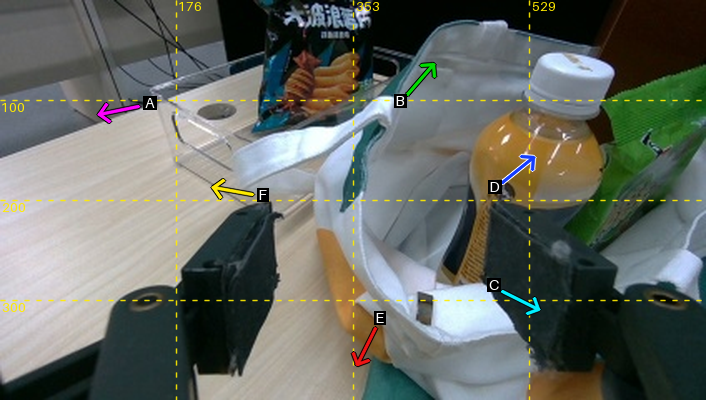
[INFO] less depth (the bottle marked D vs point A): bottle marked D
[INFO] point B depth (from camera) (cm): 28.8
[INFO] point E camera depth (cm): 22.2
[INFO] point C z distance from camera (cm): 7.8
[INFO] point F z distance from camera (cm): 34.7
